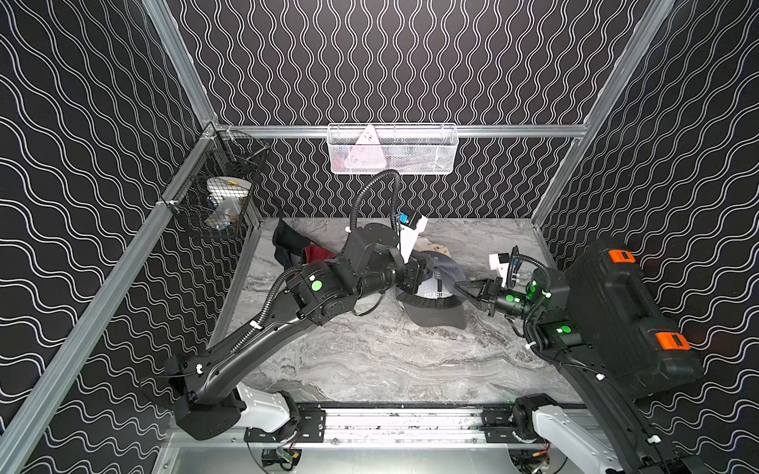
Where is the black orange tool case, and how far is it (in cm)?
(607, 285), 76.0 cm
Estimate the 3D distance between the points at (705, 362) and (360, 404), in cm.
76.9
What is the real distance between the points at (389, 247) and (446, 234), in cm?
81.0
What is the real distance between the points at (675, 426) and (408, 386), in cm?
60.7
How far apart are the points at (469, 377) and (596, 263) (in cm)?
46.7
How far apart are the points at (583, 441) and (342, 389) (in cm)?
55.5
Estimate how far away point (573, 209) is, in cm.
103.4
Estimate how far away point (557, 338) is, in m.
0.546
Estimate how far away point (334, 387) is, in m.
0.824
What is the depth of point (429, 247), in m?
1.023
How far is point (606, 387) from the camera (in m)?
0.473
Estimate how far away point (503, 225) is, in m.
1.213
